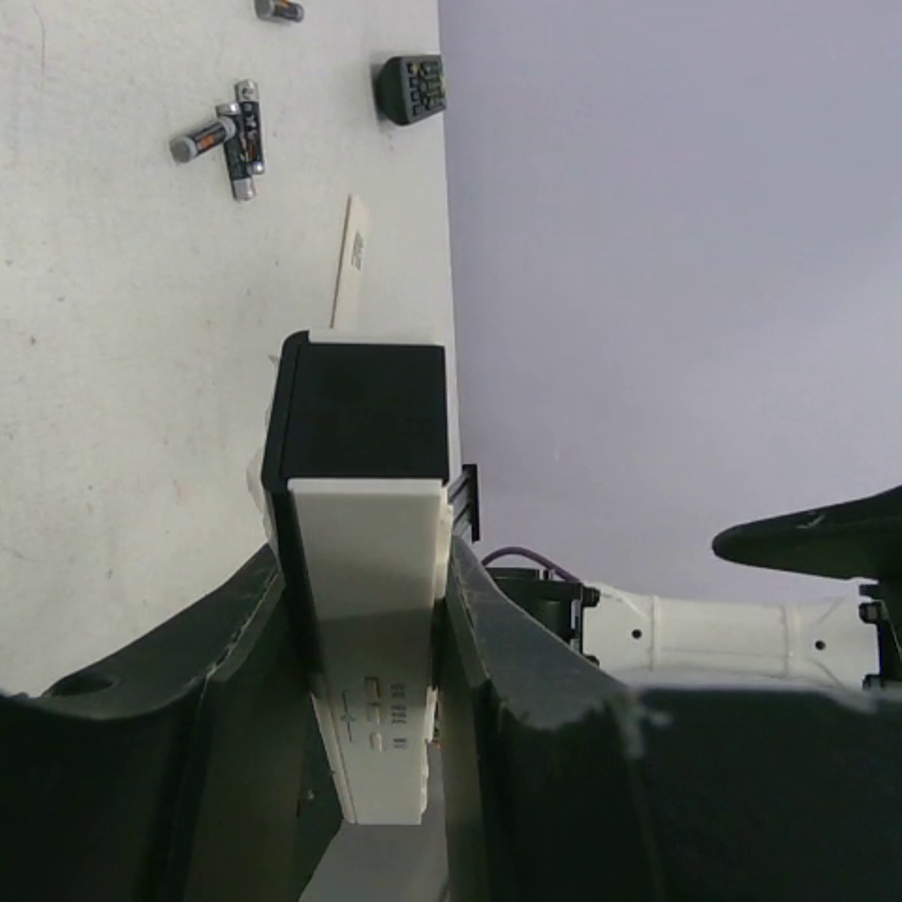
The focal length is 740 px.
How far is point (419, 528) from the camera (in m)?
0.094
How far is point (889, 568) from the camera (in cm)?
22.5
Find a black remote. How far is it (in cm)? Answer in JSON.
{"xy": [408, 89], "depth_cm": 53.9}
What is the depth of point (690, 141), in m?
0.715
